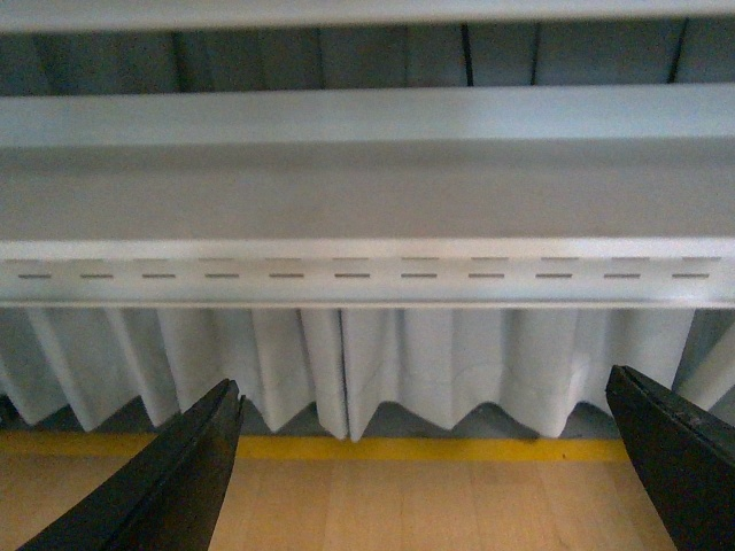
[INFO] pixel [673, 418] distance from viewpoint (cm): 8.0
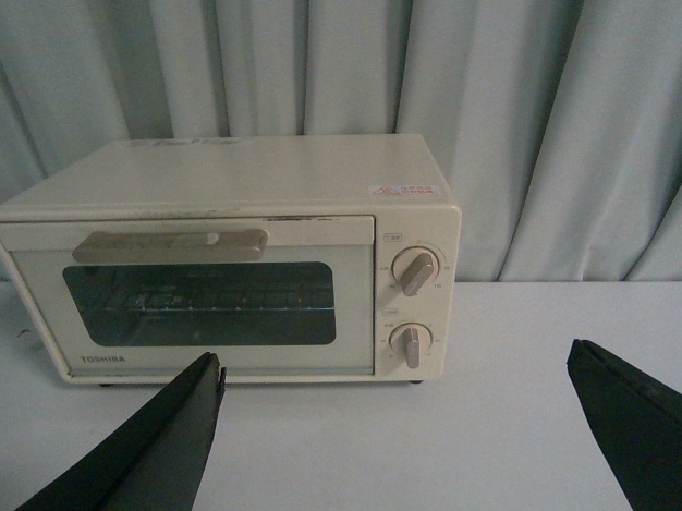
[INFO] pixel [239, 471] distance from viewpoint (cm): 34.9
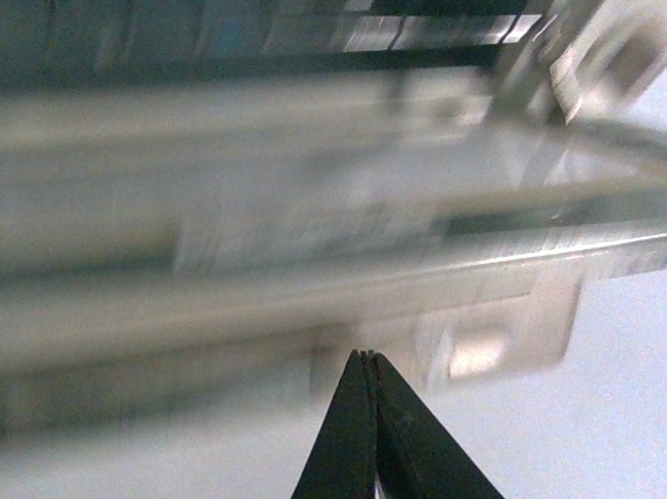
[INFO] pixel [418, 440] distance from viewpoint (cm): 7.7
